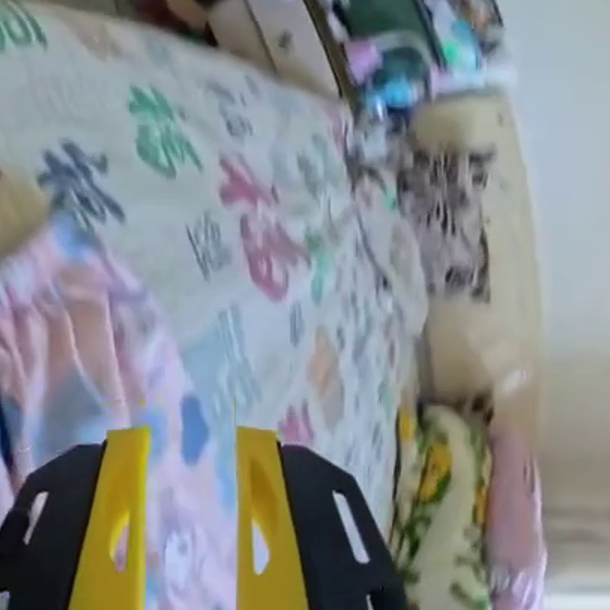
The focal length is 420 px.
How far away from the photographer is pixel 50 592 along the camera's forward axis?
0.052 meters

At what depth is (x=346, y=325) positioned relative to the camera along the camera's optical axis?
101.6 centimetres

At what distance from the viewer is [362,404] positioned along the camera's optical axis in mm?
1052

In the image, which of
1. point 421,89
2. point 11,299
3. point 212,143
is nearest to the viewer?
point 11,299

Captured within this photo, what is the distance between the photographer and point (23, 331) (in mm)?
228

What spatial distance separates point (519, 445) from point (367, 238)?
123.4 cm

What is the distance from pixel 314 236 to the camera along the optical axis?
34.12 inches

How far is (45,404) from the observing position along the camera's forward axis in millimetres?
231

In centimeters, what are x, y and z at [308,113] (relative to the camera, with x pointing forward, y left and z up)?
(107.1, -3.0, 49.4)

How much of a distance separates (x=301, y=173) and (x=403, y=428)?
98.1cm

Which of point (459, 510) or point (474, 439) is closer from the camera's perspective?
point (459, 510)

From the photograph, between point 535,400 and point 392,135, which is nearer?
point 392,135

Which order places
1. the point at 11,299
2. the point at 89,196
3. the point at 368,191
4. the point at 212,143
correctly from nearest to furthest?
the point at 11,299, the point at 89,196, the point at 212,143, the point at 368,191

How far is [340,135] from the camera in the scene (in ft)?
4.284

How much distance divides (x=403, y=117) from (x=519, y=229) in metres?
0.732

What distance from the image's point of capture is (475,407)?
2.114 m

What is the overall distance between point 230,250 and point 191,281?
105 mm

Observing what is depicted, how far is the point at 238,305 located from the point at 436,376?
5.987 feet

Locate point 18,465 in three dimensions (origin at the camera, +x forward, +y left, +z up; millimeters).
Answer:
(202, 174, -92)

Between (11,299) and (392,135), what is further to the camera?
(392,135)

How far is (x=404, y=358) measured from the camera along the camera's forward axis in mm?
1686

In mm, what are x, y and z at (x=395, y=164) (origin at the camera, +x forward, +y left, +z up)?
(1673, -370, 557)

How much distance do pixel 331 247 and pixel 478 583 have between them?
3.880 ft
